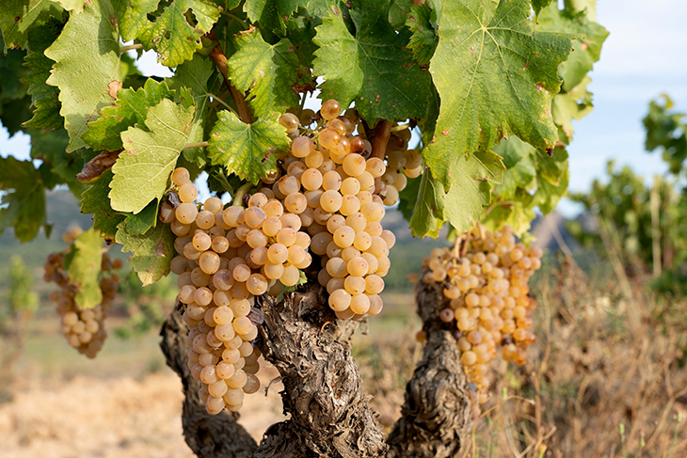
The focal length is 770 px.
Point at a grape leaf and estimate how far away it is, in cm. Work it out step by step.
Location: (150, 156)
Edges: (119, 211), (178, 105)
Apparent span = √((178 - 119)² + (211 - 105)²) = 121 px
Actual span ≈ 8.8 cm
Depth = focal length · actual span / apparent span = 770 · 8.8 / 121 = 56.0 cm
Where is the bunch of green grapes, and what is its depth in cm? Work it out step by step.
Location: (278, 247)
Edges: (190, 369), (365, 140)
Apparent span = √((365 - 190)² + (369 - 140)²) = 288 px
Actual span ≈ 22.1 cm
Depth = focal length · actual span / apparent span = 770 · 22.1 / 288 = 59.1 cm
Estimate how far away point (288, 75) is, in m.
0.600
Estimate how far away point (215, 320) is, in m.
0.575
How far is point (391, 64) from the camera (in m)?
0.596
